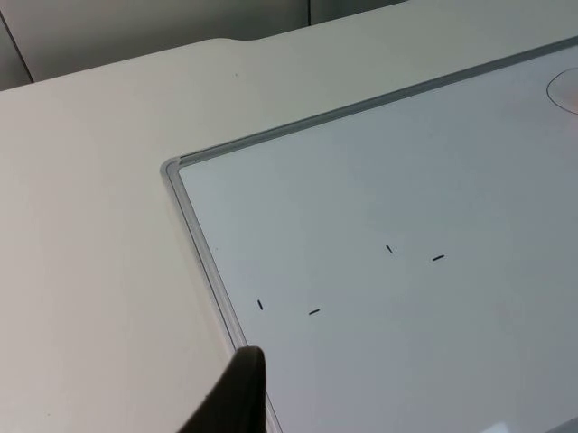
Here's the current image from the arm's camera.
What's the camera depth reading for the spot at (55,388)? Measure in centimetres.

42.4

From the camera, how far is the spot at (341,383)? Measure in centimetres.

40.9

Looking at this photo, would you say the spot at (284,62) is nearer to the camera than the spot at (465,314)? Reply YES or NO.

NO

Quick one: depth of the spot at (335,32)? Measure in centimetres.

74.7

